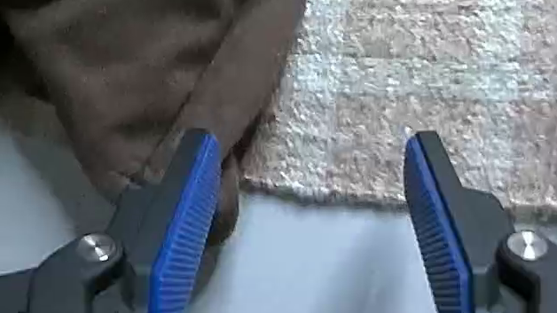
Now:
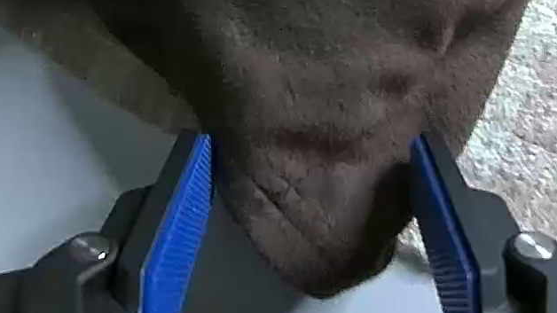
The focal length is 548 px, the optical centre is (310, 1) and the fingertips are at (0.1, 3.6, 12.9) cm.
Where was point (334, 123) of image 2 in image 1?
[155, 106]
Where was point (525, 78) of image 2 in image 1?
out of view
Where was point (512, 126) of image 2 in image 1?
[341, 48]
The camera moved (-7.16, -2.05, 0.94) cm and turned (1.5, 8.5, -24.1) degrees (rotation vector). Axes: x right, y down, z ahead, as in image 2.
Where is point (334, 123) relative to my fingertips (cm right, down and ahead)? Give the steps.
Same point in image 1: (155, 106)
Lens distortion: small
With the camera's turn undone = (155, 106) rotated by (-1.5, -8.5, 24.1) degrees = (29, 32)
Shift in x = 29 − 334 = -305 px
Pixels from centre = 29 − 310 = -281 px
Depth = (focal length × move right − pixels from centre × move ahead) ÷ shift = (548 × (-7.16) − (-281) × 0.94) ÷ (-305) = (-3923.68 − (-264.14)) ÷ (-305) = -3659.54 ÷ (-305) = 12.0 cm
Right of the camera = (x − centre x) × depth ÷ focal length = (334 − 310) × 12.0 ÷ 548 = 0.5 cm
Down from the camera = (y − centre y) × depth ÷ focal length = (123 − 1) × 12.0 ÷ 548 = 2.7 cm
From the fingertips = (right, down, depth) − fingertips = (0.5, 2.7, 12.0) − (0.1, 3.6, 12.9) = (0.4, -0.9, -0.9) cm
Between the fingers? maybe
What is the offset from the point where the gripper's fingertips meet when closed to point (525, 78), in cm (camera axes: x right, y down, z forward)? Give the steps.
Same point in image 1: out of view, so can't triangulate
Depth ≈ 14.7 cm
Right of the camera ≈ 6.2 cm
Down from the camera ≈ 2.2 cm
From the fingertips = (right, down, depth) − fingertips = (6.2, 2.2, 14.7) − (0.1, 3.6, 12.9) = (6.1, -1.4, 1.8) cm
Between the fingers? no
